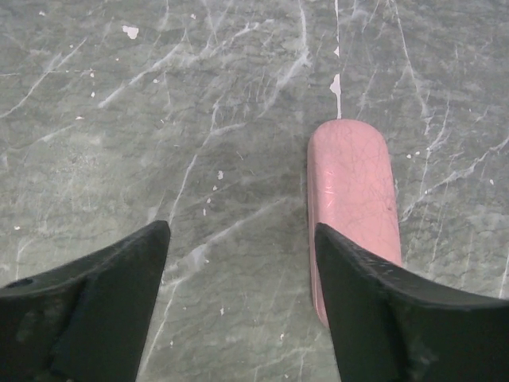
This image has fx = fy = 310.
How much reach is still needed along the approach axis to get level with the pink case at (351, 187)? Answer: Approximately 0.066 m.
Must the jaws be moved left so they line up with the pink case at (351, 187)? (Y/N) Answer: N
